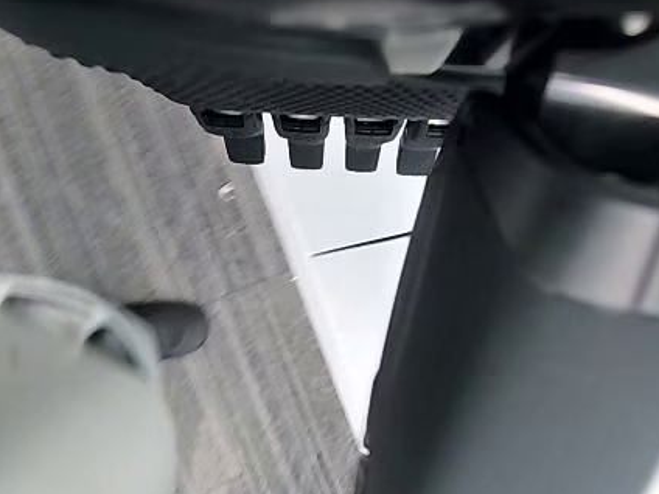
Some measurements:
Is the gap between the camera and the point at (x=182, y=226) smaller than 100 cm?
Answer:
Yes.
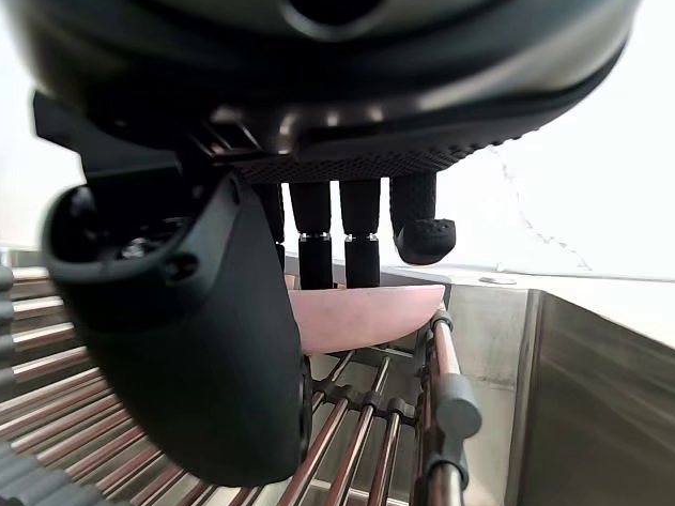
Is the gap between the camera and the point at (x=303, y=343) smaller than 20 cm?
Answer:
Yes.
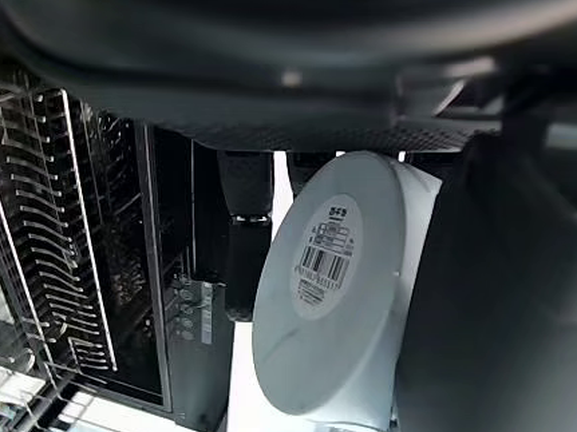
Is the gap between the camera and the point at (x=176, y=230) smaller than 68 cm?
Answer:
Yes.
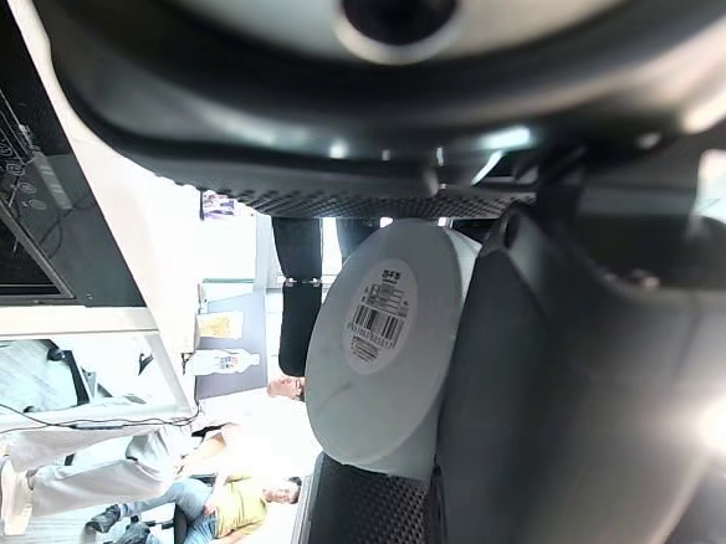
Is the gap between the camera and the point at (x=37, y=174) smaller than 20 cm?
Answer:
No.
